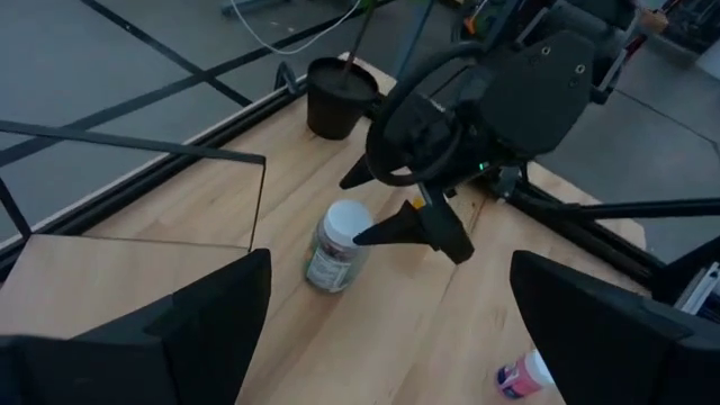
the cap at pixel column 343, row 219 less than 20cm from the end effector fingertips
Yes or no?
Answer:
No.
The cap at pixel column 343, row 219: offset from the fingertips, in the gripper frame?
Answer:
3.1cm left; 8.8cm down; 25.3cm forward.
